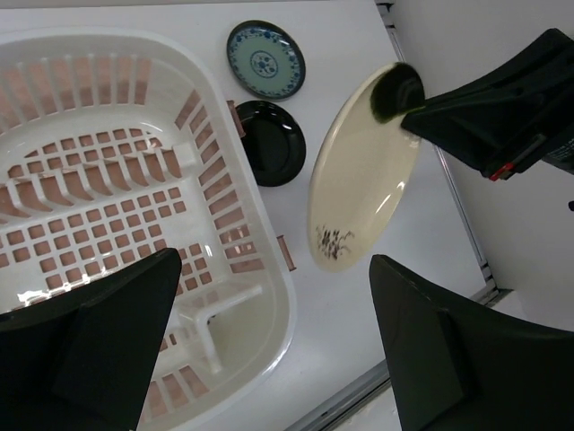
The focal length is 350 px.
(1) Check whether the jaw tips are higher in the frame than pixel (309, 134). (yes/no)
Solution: No.
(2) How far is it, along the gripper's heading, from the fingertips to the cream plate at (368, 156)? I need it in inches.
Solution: ~4.8 inches.
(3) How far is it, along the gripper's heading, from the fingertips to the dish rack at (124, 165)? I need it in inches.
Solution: ~9.9 inches.
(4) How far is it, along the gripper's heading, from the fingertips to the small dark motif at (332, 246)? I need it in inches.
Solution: ~2.6 inches.
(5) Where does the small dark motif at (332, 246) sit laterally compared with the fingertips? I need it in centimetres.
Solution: Right 3.8 centimetres.
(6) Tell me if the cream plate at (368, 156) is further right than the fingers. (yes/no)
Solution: Yes.
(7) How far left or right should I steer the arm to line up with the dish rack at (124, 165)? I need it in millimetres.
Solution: Left 203 millimetres.
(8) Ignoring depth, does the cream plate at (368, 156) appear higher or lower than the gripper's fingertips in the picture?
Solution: Higher.
